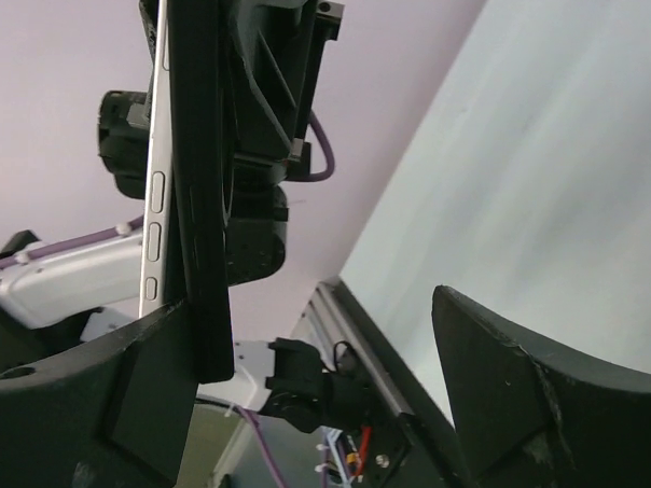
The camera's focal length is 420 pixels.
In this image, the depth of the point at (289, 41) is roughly 192mm.
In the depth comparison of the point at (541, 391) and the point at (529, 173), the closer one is the point at (541, 391).
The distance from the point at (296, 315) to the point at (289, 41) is 675mm.
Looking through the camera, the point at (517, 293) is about 400mm away.
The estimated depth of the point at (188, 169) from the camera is 115mm.
